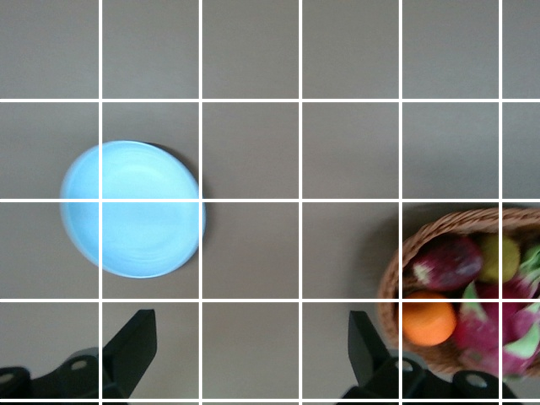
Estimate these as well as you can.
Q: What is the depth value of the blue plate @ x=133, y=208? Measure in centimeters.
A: 47.0cm
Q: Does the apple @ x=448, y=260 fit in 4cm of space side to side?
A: No
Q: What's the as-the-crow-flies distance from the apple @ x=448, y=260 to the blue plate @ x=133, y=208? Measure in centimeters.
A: 42.8cm
